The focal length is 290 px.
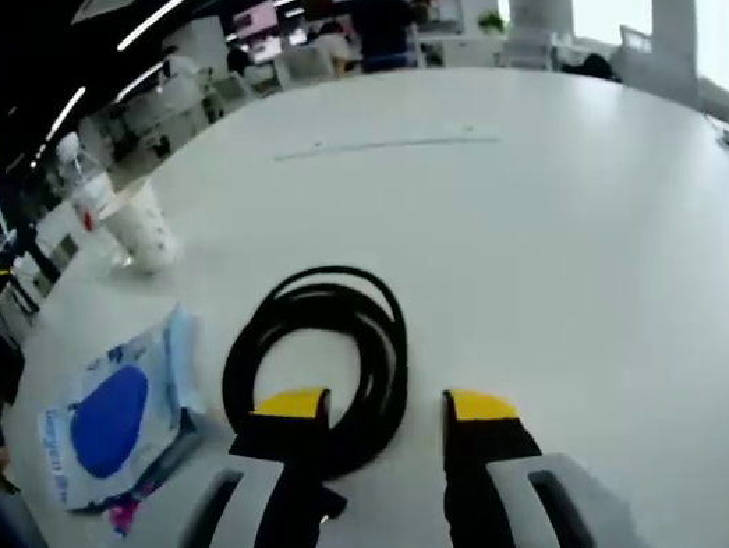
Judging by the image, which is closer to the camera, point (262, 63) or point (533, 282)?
point (533, 282)

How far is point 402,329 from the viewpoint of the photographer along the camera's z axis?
5.85 inches

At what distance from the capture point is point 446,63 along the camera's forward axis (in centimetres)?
222.4

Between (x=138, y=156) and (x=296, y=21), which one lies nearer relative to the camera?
(x=296, y=21)

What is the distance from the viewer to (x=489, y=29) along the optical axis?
214.1 centimetres

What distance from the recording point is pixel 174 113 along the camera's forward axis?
2.607 meters

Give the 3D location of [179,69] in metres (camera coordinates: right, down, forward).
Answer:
(-2.043, -2.154, 2.134)

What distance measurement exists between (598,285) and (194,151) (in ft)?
2.435

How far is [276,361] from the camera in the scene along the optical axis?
0.157 metres

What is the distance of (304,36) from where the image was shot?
2.373m

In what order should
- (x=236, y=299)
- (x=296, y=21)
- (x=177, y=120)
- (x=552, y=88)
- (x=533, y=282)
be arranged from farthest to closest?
(x=177, y=120) → (x=296, y=21) → (x=552, y=88) → (x=236, y=299) → (x=533, y=282)

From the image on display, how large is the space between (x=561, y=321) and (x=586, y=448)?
0.072m

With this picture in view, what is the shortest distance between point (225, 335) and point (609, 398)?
0.739 feet

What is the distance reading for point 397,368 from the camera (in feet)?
0.439

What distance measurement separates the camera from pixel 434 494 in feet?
0.312

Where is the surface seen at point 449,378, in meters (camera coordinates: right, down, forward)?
(0.040, 0.050, 0.131)

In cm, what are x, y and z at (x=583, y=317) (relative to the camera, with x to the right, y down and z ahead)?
(12.2, 2.6, 13.2)

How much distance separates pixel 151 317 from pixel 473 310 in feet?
0.813

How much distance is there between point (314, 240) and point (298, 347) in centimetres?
9.3

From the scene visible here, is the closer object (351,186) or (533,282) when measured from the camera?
(533,282)

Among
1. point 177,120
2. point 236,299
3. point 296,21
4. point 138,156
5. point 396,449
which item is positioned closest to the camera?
point 396,449

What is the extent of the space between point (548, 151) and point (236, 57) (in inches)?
121.85

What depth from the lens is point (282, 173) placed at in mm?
329
